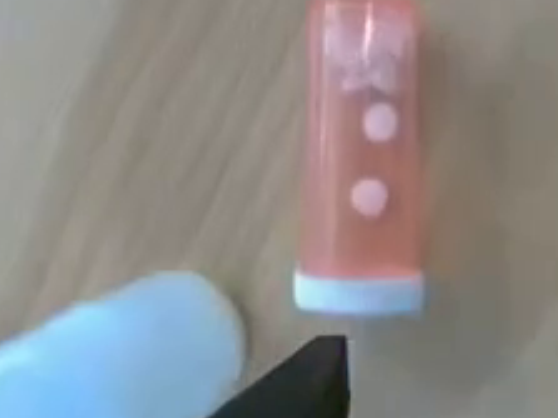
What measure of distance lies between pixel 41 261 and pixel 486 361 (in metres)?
0.108

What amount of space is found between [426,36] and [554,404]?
86mm

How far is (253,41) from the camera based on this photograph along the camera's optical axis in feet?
0.601

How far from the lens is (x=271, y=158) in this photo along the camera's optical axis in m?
0.185

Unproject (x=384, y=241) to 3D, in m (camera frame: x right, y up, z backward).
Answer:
(0.023, -0.007, -0.174)

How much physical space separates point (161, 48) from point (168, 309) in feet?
0.193

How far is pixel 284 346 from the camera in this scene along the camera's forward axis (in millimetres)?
190

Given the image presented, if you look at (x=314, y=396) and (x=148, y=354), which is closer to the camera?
(x=314, y=396)

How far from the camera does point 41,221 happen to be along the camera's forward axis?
0.202 m

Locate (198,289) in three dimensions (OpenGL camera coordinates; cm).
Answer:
(-1.7, -1.8, -18.9)

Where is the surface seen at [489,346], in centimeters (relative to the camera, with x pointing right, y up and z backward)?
(4.7, -3.1, -17.6)

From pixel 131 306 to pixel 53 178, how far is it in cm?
4.7

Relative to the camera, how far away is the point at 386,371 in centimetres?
18.4

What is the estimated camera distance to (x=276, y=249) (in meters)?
0.188

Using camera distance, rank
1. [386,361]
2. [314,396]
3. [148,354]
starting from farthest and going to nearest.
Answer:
[386,361] > [148,354] > [314,396]

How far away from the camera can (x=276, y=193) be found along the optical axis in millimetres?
186

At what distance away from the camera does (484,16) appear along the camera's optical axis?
169mm

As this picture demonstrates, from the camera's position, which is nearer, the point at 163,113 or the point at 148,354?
the point at 148,354

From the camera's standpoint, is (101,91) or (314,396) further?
(101,91)

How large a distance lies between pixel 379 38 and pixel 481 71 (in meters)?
0.023

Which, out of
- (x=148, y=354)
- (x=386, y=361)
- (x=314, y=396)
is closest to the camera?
(x=314, y=396)

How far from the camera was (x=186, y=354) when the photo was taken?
174 millimetres
